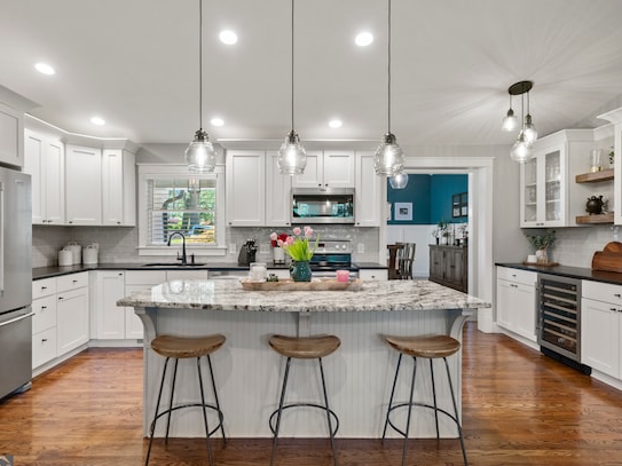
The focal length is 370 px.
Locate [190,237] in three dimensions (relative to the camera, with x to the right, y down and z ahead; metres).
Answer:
(-1.63, 0.06, 5.01)

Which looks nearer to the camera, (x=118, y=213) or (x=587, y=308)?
(x=587, y=308)

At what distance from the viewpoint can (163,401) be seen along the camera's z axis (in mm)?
2420

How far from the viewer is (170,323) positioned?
2.43 metres

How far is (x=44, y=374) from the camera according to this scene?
349 cm

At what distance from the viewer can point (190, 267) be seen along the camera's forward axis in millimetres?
4338

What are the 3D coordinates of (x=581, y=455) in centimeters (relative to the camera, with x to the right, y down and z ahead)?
(164, 135, 225)

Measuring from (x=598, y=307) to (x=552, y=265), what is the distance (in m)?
1.31

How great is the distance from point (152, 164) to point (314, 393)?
3838 mm

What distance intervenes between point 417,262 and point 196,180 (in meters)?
7.52

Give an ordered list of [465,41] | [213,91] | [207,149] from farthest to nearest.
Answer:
[213,91]
[465,41]
[207,149]

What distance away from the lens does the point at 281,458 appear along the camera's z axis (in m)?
2.20

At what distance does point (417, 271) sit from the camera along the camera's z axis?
10675 millimetres

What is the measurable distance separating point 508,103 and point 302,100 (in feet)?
7.23

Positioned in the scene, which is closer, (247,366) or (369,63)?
(247,366)

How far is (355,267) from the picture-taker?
440 centimetres

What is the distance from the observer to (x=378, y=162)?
8.12 ft

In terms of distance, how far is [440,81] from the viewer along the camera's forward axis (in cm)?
359

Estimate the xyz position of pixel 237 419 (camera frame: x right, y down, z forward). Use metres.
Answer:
(-0.48, 1.22, 2.41)

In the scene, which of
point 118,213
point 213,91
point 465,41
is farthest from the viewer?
point 118,213

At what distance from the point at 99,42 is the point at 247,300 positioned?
2523 mm

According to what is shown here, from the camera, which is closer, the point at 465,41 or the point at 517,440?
the point at 517,440

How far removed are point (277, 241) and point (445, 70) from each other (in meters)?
2.23
